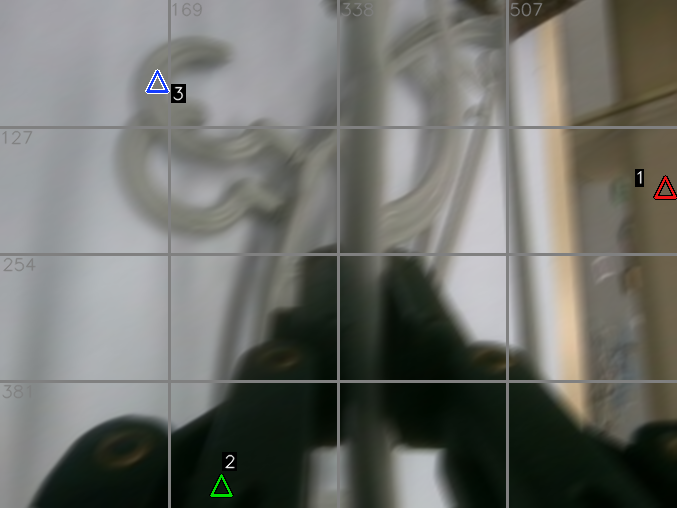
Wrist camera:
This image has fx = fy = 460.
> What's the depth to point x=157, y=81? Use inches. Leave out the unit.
8.1
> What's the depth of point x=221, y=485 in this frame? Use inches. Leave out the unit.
1.9
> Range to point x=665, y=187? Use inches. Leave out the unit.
55.4
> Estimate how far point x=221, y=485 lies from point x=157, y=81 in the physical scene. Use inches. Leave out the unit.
7.9
